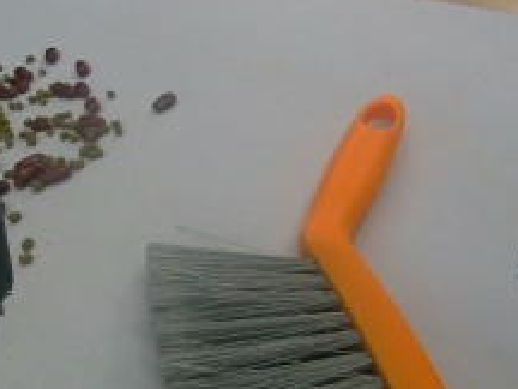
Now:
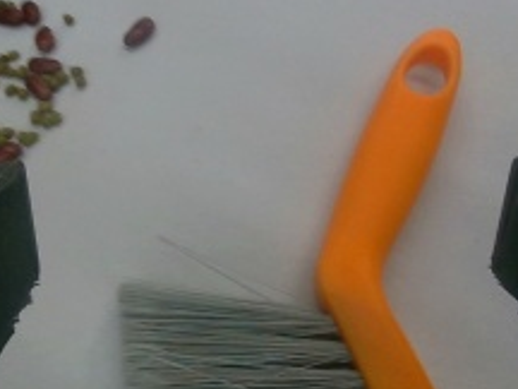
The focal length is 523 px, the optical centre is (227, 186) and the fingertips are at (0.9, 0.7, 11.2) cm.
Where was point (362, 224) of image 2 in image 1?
[335, 204]
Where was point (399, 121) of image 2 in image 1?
[359, 144]
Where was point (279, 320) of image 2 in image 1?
[271, 261]
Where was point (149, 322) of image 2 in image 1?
[171, 263]
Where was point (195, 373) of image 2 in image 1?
[207, 295]
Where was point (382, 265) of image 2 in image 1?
[353, 231]
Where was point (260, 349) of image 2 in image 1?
[257, 279]
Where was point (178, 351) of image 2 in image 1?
[193, 281]
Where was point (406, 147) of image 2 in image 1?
[366, 159]
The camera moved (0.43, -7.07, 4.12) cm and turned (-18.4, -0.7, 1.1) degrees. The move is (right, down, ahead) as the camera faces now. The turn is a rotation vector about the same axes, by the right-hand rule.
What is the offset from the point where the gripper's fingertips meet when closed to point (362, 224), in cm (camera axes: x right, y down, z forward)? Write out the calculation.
In image 1: (335, 204)
Lens distortion: small
Corrected for the turn = (335, 204) rotated by (18.4, 0.7, -1.1) degrees = (345, 29)
Disparity in y = 29 - 224 = -195 px
Pixels from centre = 29 - 186 = -157 px
Depth = (focal length · move down - pixels from centre · move ahead) / disparity = (523 · (-7.07) - (-157) · 4.12) / (-195) = (-3697.61 - (-646.84)) / (-195) = -3050.77 / (-195) = 15.6 cm
Right of the camera = (x - centre x) · depth / focal length = (362 - 227) · 15.6 / 523 = 4.0 cm
Down from the camera = (y - centre y) · depth / focal length = (224 - 186) · 15.6 / 523 = 1.1 cm
Offset = (right, down, depth) - fingertips = (4.0, 1.1, 15.6) - (0.9, 0.7, 11.2) = (3.1, 0.4, 4.4) cm
Between the fingers? no
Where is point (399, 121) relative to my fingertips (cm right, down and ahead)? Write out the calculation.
In image 1: (359, 144)
Lens distortion: small
Corrected for the turn = (359, 144) rotated by (18.4, 0.7, -1.1) degrees = (375, -39)
Disparity in y = -39 - 121 = -160 px
Pixels from centre = -39 - 186 = -225 px
Depth = (focal length · move down - pixels from centre · move ahead) / disparity = (523 · (-7.07) - (-225) · 4.12) / (-160) = (-3697.61 - (-927)) / (-160) = -2770.61 / (-160) = 17.3 cm
Right of the camera = (x - centre x) · depth / focal length = (399 - 227) · 17.3 / 523 = 5.7 cm
Down from the camera = (y - centre y) · depth / focal length = (121 - 186) · 17.3 / 523 = -2.2 cm
Offset = (right, down, depth) - fingertips = (5.7, -2.2, 17.3) - (0.9, 0.7, 11.2) = (4.8, -2.9, 6.1) cm
Between the fingers? no
